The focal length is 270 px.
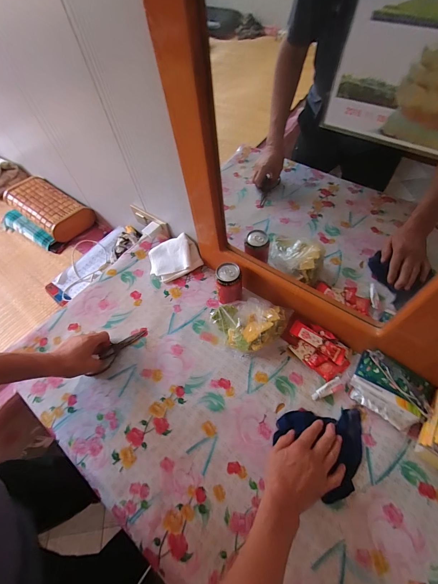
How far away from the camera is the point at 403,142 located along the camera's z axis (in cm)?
25.6

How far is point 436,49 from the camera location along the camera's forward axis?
19.7 cm

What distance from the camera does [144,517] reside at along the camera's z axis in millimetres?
496

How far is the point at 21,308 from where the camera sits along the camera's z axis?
99.5 cm

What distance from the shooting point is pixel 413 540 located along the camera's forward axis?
1.481ft

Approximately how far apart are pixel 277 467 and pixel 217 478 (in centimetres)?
12.5

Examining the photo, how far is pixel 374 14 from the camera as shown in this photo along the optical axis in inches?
7.74

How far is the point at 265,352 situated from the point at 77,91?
0.77 m

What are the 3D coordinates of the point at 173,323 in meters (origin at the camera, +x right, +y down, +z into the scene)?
(-0.111, 0.077, 0.682)

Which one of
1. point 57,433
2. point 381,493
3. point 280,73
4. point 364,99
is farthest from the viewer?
point 280,73

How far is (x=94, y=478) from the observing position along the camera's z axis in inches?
20.94

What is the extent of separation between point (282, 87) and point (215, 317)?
661 mm

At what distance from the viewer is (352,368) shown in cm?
59.0

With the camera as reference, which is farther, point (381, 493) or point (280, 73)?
point (280, 73)

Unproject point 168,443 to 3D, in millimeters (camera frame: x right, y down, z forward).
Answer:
(-99, 298, 547)

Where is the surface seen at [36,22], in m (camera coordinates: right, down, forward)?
(-0.384, -0.571, 0.569)

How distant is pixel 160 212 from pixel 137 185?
0.09 meters

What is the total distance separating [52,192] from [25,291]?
0.43m

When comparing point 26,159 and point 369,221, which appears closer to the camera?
point 369,221

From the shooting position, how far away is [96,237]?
115.6 cm

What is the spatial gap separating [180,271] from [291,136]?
125.4 centimetres

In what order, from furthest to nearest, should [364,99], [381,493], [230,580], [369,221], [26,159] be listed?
[26,159]
[369,221]
[381,493]
[230,580]
[364,99]

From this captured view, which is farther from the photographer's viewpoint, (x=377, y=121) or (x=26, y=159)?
(x=26, y=159)
